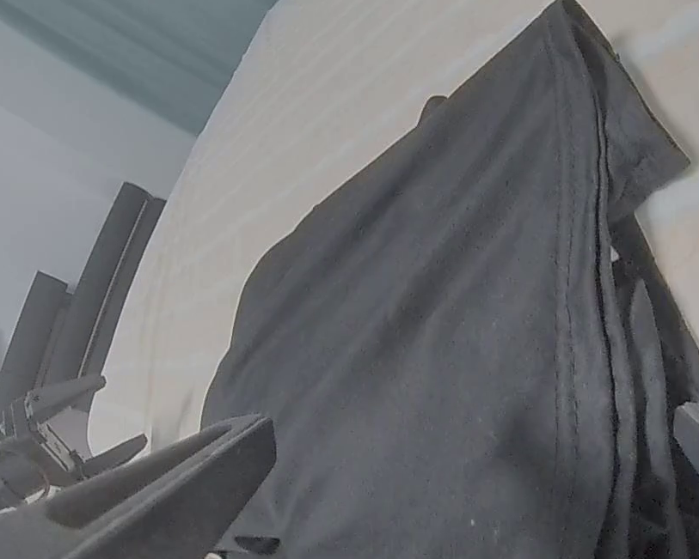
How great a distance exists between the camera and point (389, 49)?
359 mm

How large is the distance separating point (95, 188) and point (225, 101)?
1.861 metres

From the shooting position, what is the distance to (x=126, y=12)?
1851 mm

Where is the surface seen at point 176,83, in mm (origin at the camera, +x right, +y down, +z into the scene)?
(-967, -998, 2249)

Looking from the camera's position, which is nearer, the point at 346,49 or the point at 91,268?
the point at 346,49

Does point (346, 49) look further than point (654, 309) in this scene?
Yes

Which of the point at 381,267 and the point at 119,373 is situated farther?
the point at 119,373

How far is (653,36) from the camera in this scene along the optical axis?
0.450ft

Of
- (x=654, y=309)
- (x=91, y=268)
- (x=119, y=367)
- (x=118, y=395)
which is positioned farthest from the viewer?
(x=91, y=268)

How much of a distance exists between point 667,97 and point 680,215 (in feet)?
0.166

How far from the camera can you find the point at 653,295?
0.112 metres

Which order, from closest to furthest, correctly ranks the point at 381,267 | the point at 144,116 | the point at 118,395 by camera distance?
the point at 381,267, the point at 118,395, the point at 144,116

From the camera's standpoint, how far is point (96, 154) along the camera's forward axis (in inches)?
91.03

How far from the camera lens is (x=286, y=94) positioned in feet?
1.915

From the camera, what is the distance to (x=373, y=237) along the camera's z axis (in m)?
0.223

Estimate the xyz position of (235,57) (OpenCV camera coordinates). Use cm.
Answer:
(-59.1, -103.1, 200.9)

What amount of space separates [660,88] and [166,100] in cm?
270.4

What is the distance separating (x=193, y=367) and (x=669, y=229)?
0.437m

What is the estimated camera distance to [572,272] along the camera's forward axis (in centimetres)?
11.5

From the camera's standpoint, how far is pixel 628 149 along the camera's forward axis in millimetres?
124

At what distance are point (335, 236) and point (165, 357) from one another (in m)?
0.409

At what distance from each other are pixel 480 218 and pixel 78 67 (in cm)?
288.0

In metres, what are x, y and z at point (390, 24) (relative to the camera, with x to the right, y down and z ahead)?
(0.031, -0.240, 0.381)
